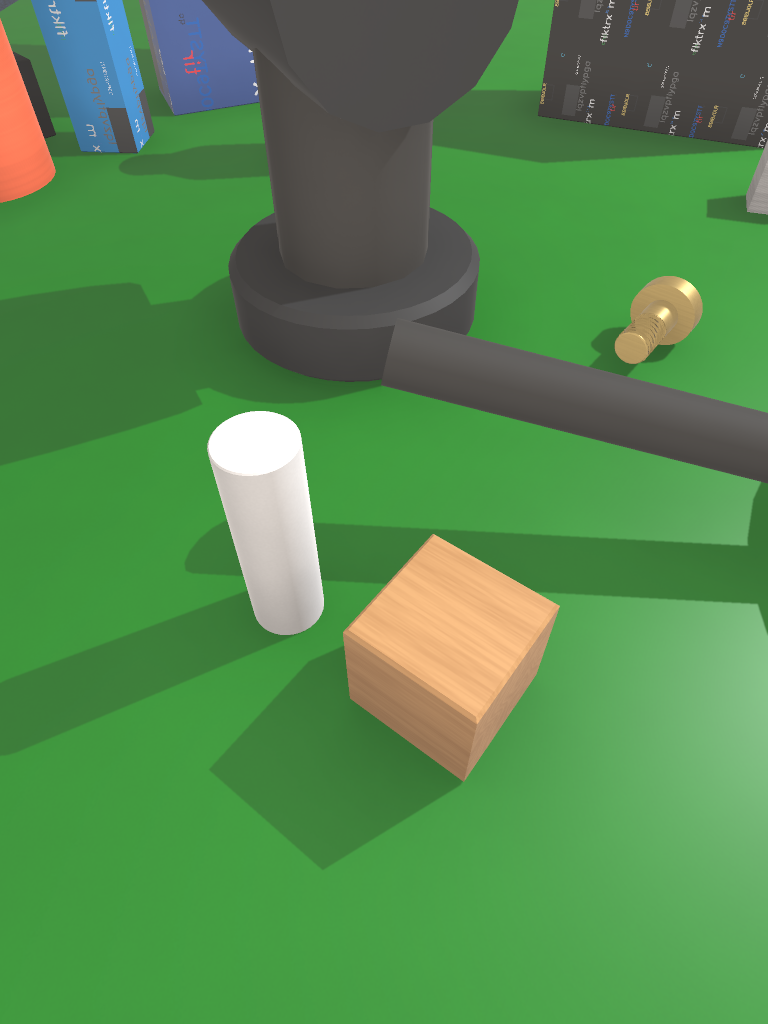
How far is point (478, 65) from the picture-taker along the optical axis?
238 mm

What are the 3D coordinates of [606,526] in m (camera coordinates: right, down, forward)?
(0.084, 0.005, 0.255)

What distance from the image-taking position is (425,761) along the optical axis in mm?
199

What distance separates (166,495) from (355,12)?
17.7 cm

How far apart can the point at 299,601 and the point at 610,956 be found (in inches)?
4.91

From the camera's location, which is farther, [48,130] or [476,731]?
[48,130]

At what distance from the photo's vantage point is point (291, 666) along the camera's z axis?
21.9 cm

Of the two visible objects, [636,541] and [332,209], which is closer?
[636,541]

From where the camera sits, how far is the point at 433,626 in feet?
0.590

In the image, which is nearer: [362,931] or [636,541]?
[362,931]

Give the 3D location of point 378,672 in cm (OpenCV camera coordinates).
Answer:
(-0.1, 4.3, 18.2)

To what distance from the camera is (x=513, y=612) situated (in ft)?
0.598

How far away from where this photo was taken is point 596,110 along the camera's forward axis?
49.9 centimetres

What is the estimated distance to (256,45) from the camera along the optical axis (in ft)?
0.787

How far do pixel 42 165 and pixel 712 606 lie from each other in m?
0.474

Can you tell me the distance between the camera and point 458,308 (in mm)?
306

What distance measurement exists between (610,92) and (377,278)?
0.321 metres

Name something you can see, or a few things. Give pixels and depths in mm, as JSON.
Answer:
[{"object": "cylinder", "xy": [270, 517], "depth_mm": 180}, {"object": "bolt", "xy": [659, 318], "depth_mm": 304}]
